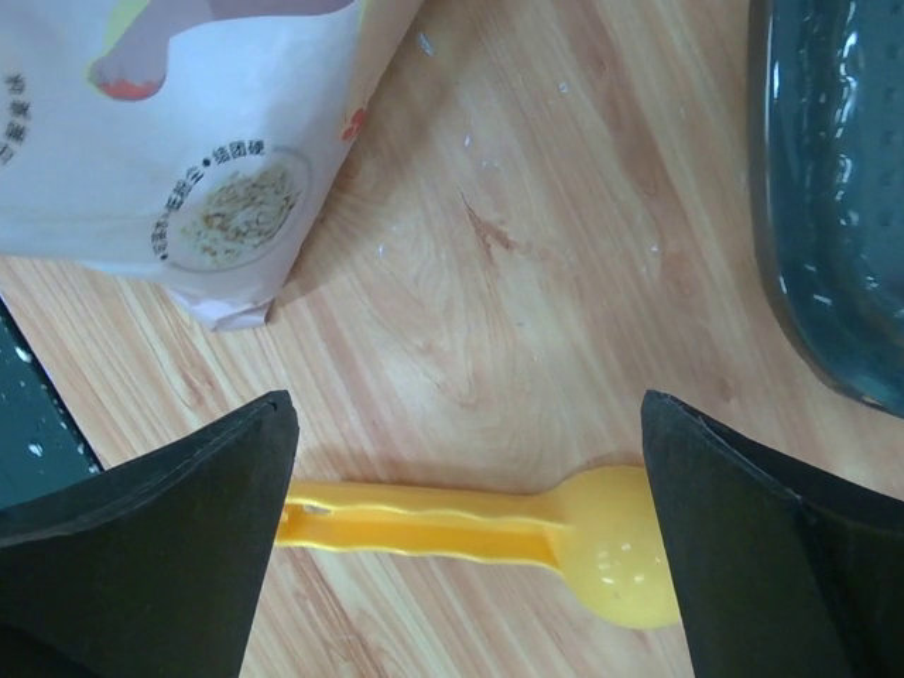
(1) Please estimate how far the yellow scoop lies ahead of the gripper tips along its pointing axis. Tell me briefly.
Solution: About 7 millimeters along the axis.
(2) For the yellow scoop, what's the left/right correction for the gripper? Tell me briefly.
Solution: 48 millimeters right, approximately.
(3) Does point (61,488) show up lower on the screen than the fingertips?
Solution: Yes.
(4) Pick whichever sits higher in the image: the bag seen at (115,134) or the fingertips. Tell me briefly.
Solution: The bag seen at (115,134) is higher in the image.
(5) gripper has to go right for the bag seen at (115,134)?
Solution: no
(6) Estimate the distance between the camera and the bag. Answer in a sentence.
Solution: Its depth is about 144 millimeters.
